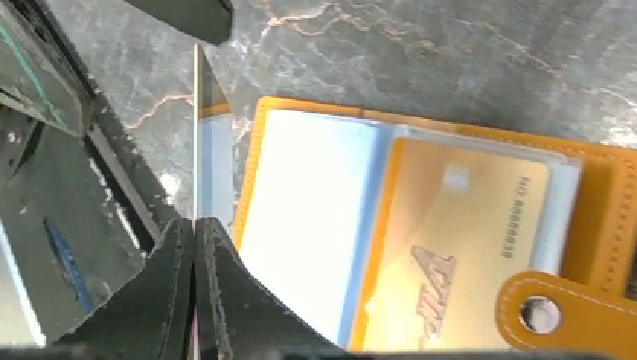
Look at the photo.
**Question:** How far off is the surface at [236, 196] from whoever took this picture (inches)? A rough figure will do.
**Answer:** 12

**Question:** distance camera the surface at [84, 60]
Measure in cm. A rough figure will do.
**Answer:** 42

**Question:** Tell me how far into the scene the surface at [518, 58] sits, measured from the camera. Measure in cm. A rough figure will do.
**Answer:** 23

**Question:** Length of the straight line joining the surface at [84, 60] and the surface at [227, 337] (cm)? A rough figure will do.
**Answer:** 38

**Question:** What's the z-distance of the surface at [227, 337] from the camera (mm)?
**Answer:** 80

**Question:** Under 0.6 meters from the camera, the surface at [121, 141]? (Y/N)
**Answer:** Y

